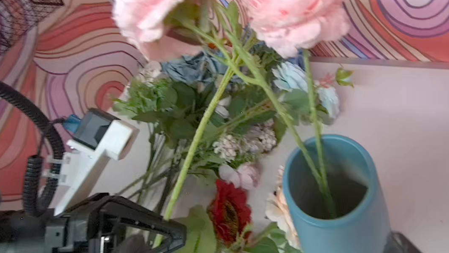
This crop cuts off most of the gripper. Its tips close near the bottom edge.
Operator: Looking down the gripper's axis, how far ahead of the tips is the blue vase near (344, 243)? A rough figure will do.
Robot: ~0.08 meters
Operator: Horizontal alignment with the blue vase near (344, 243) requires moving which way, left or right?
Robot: Right
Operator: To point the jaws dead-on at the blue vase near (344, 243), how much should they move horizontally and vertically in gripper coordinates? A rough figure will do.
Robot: Right: 0.06 meters, down: 0.11 meters
